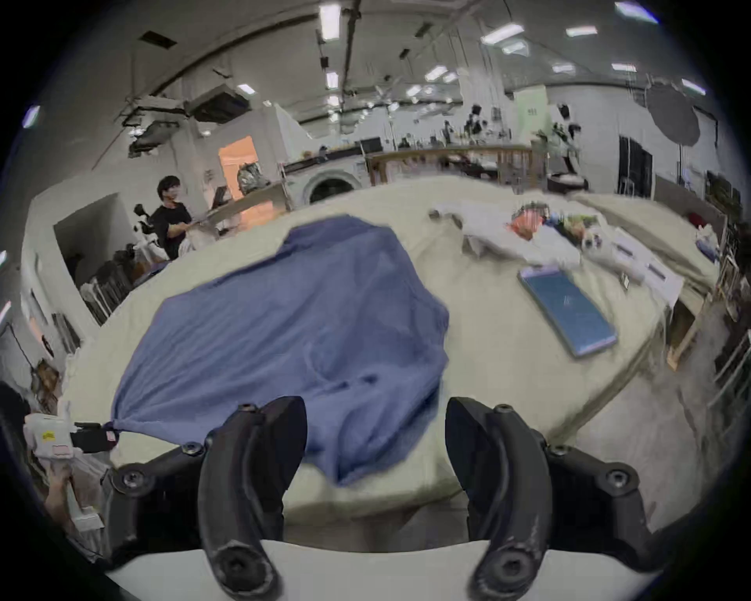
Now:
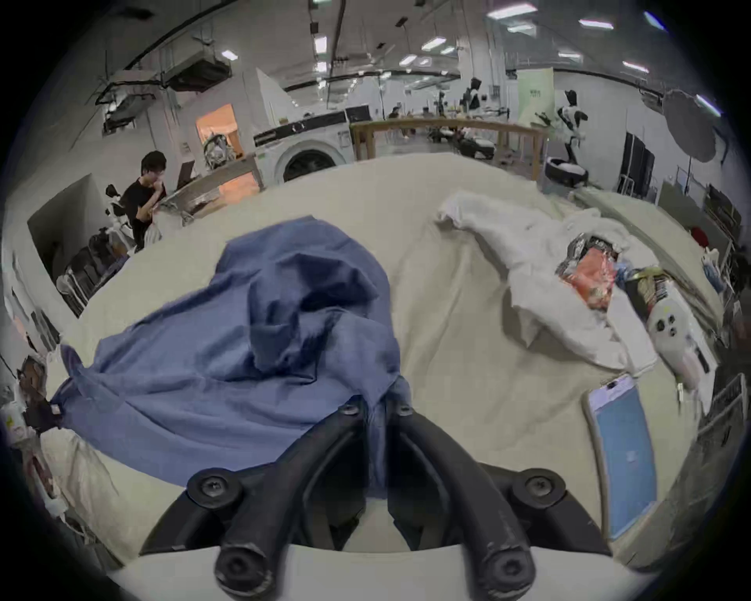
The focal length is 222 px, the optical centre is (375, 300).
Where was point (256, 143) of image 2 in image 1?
[284, 172]
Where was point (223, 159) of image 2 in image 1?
[254, 185]
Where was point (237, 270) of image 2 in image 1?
[299, 242]
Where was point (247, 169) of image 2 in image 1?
[272, 196]
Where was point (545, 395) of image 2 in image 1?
[490, 275]
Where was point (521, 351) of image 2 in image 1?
[472, 258]
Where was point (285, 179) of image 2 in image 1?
[311, 201]
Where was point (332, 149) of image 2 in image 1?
[351, 177]
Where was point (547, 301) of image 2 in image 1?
[482, 229]
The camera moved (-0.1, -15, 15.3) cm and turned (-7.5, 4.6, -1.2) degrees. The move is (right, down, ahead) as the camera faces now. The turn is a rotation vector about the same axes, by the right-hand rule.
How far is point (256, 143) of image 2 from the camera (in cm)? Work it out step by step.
In image 1: (284, 172)
Lens distortion: too large to triangulate
Depth ≈ 99.1 cm
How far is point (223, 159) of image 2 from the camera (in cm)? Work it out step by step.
In image 1: (254, 185)
Lens distortion: too large to triangulate
Depth ≈ 111.3 cm
